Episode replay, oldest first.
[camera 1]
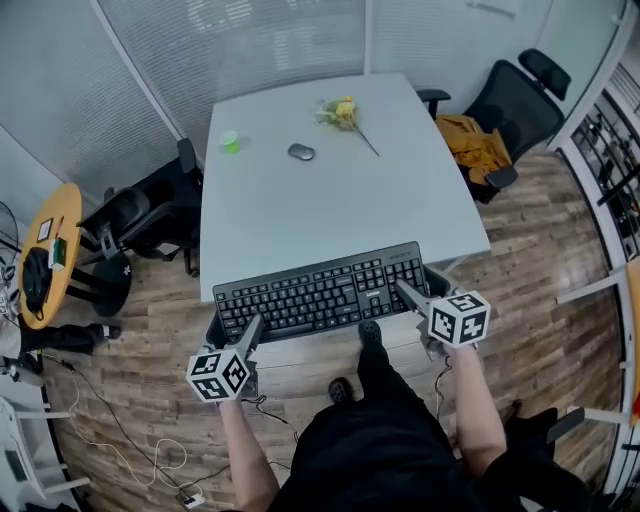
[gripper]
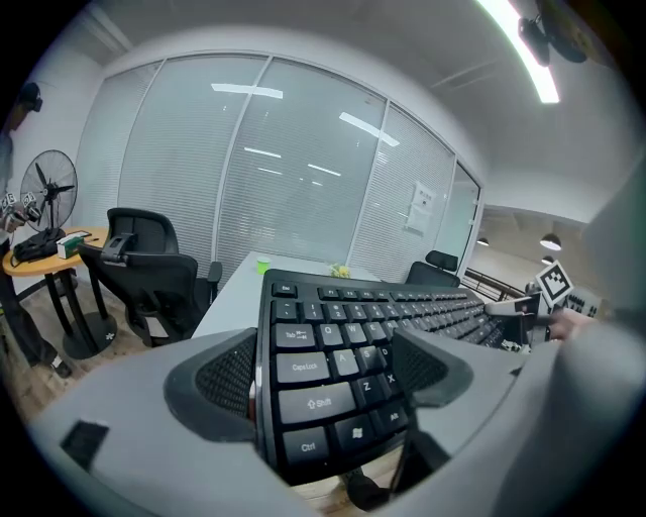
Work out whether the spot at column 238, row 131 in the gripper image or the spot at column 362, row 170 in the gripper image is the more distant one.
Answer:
the spot at column 362, row 170 in the gripper image
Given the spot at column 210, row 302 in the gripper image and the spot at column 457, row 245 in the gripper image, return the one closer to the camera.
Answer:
the spot at column 210, row 302 in the gripper image
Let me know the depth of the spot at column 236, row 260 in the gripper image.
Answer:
41.6 inches
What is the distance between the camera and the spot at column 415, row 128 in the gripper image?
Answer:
41.4 inches
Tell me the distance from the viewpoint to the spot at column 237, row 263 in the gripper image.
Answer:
41.9 inches
